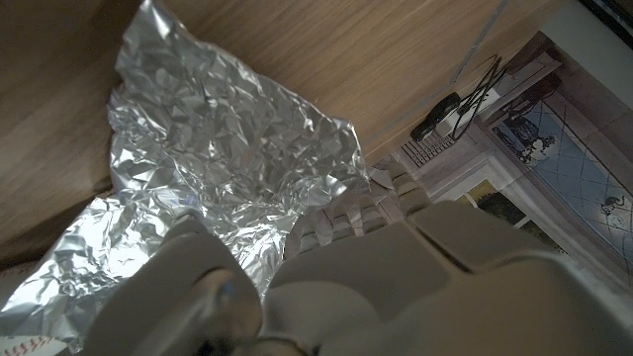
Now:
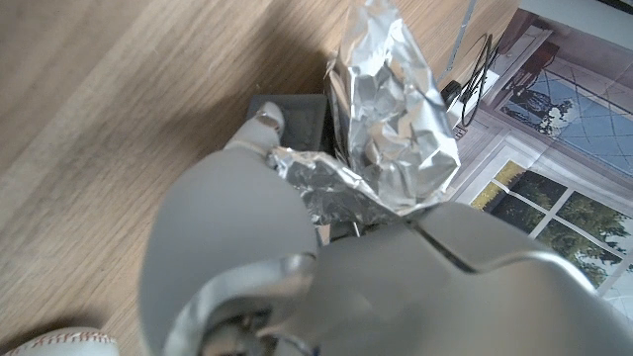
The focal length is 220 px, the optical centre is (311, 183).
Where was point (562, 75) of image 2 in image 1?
[555, 111]
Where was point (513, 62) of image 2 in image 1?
[517, 86]
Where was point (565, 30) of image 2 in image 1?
[573, 66]
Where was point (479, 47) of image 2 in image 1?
[487, 66]
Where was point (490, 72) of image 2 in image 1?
[492, 90]
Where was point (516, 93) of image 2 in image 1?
[511, 117]
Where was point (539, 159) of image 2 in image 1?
[511, 184]
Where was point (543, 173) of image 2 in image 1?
[510, 198]
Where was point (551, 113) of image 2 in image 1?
[535, 144]
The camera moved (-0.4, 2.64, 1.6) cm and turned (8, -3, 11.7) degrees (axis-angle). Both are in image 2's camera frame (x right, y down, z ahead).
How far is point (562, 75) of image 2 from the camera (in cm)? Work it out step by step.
In image 1: (555, 111)
Lens distortion: small, but non-square pixels can throw off triangulation
Depth by eye ≈ 56.6 cm
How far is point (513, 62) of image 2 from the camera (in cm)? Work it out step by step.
In image 1: (517, 86)
Lens distortion: small, but non-square pixels can throw off triangulation
Depth by eye ≈ 59.8 cm
